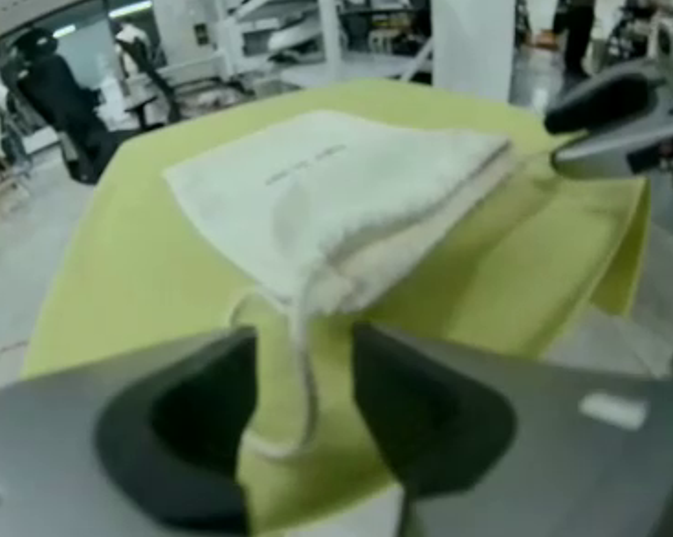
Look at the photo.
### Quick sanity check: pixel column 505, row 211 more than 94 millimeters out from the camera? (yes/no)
yes

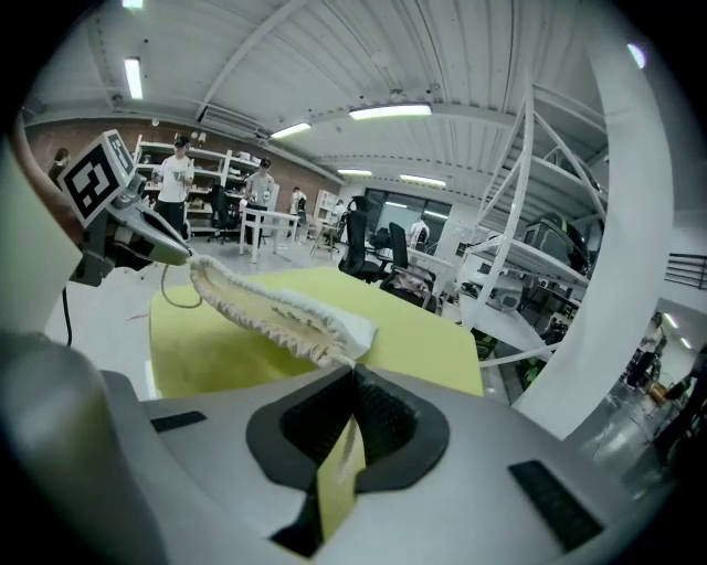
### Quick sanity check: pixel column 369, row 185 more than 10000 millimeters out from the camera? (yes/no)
no

